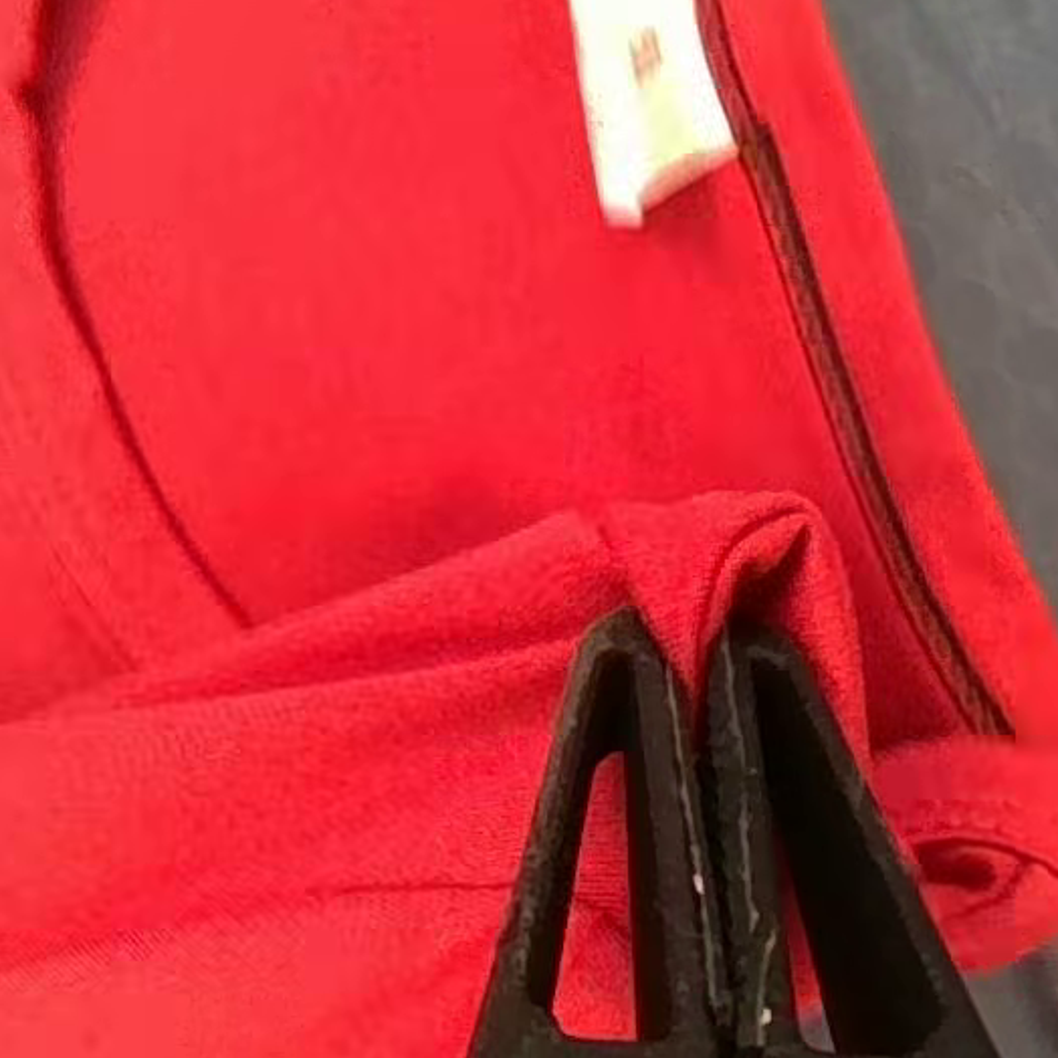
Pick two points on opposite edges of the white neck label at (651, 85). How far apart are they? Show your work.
Actual size: about 1.4 cm
Endpoints: (581, 96), (711, 76)
Size in pixels = sqrt((711 - 581)^2 + (96 - 76)^2) = 132 px
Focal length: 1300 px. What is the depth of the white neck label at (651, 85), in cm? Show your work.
Depth = focal length * actual size / size in pixels = 1300 * 1.4 / 132 = 13.8 cm
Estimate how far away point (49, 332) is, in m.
0.153
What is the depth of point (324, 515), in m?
0.153
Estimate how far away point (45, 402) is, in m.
0.156
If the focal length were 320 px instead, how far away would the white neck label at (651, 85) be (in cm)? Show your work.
Depth = focal length * actual size / size in pixels = 320 * 1.4 / 132 = 3.4 cm
